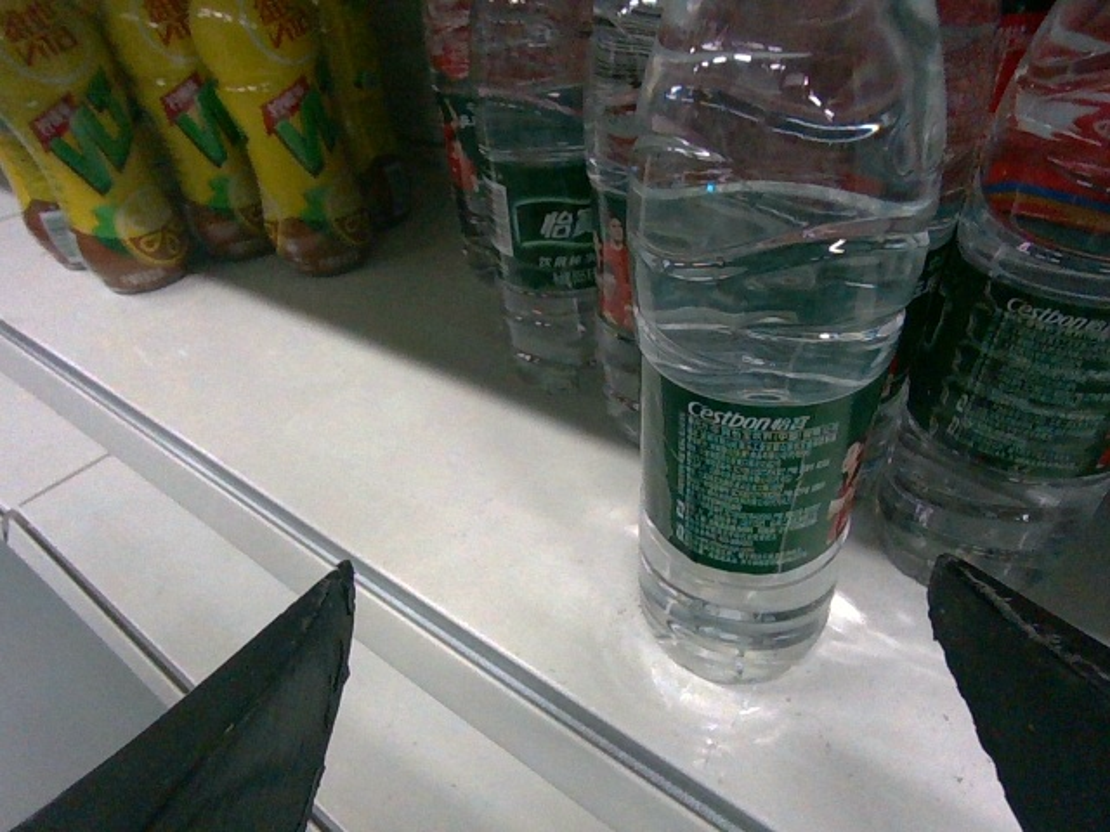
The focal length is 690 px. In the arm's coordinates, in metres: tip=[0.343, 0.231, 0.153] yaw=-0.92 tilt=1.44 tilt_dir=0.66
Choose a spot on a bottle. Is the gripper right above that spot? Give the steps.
Bottle: pixel (772, 347)
Spot straight below the gripper: below the image
Gap right in the image ≈ 0.031 m
Gap up in the image ≈ 0.054 m
Image right, in the arm's axes = (cos(yaw), sin(yaw)) = (cos(-0.92), sin(-0.92)) = (0.606, -0.796)
Image up, in the arm's axes = (-sin(yaw), cos(yaw)) = (0.796, 0.606)
Move = gap right × image right + gap up × image up = 0.031 × (0.606, -0.796) + 0.054 × (0.796, 0.606) = (0.062, 0.008) m
Target = tip + move = (0.343, 0.231) + (0.062, 0.008) = (0.405, 0.239) m
Distance to move = √(0.062² + 0.008²) = 0.063 m
Lined up (within 0.02 m)? 0.063 ≥ 0.02, so no
